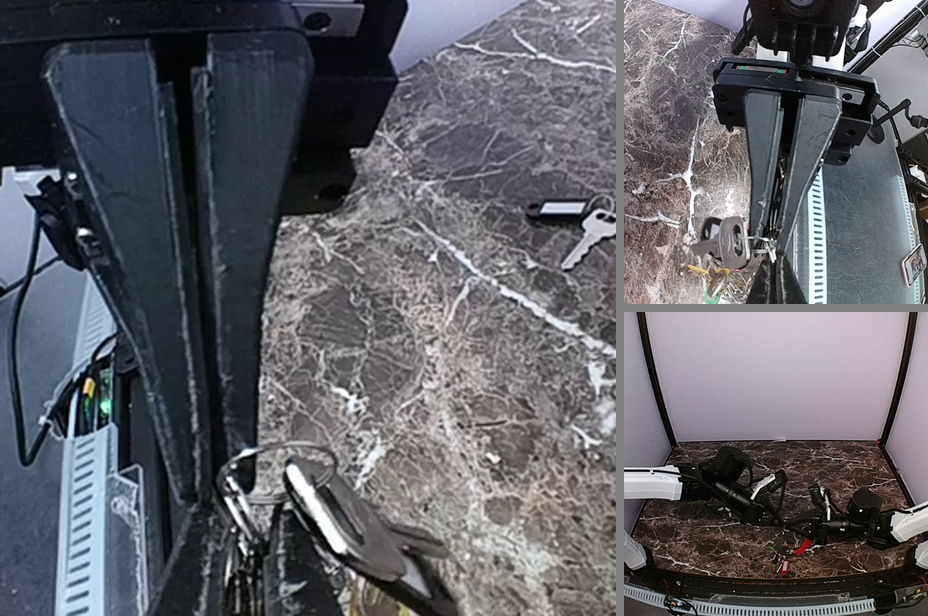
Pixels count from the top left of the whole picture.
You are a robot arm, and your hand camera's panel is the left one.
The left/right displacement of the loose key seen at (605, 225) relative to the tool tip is 22 cm to the right.
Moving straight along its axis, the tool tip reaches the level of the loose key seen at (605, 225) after 24 cm.
